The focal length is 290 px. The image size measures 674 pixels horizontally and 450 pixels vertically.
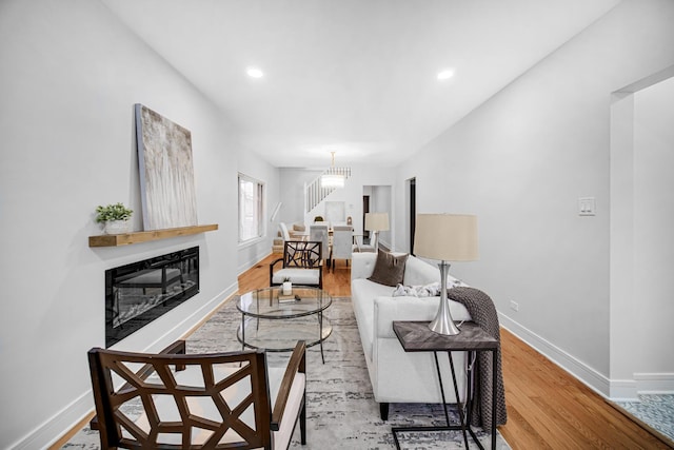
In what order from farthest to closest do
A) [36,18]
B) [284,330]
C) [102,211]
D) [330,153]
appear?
[330,153] > [284,330] > [102,211] > [36,18]

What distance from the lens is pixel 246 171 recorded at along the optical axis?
6.30 meters

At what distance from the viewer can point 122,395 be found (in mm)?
953

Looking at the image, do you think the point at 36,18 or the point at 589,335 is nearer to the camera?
the point at 36,18

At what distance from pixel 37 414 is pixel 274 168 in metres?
7.96

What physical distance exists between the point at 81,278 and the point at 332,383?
71.3 inches

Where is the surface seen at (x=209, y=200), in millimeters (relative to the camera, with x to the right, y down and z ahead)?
(-1576, -298, 3607)

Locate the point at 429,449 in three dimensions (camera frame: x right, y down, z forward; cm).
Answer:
(50, 122, 159)

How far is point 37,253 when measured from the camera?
5.13 ft

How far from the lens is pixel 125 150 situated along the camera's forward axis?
222cm

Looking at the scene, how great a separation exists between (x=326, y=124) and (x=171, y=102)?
237cm

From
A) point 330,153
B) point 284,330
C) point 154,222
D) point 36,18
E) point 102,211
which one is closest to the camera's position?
point 36,18

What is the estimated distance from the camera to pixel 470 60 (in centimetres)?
265

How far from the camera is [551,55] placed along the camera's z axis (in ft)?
8.27

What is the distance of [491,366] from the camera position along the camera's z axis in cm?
167

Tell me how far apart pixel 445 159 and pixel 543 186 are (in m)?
2.48

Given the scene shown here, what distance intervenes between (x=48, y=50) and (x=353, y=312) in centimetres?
339

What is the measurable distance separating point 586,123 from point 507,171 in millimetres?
1004

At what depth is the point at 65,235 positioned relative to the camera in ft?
5.66

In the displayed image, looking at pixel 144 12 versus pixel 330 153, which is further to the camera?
pixel 330 153

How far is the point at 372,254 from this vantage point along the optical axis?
363 centimetres

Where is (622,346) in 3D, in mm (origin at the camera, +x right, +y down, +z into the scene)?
(1967, 833, 2016)

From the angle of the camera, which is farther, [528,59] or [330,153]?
[330,153]
